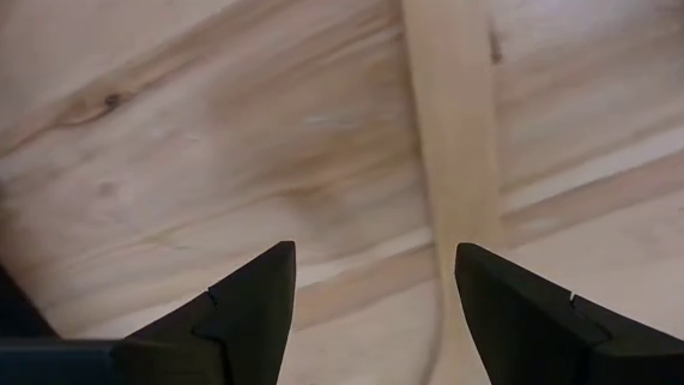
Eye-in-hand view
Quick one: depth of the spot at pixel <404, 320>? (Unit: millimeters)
Close to 138 mm.
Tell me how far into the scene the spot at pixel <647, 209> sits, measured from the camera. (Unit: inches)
Its depth is about 4.8 in.
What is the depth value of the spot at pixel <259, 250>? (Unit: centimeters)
The camera is 13.0 cm from the spot at pixel <259, 250>.
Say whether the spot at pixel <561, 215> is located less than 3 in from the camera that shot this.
Nope.
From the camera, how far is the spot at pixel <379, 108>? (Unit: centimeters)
11.2 cm from the camera.
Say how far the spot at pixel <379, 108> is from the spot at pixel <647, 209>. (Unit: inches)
roughly 3.6 in
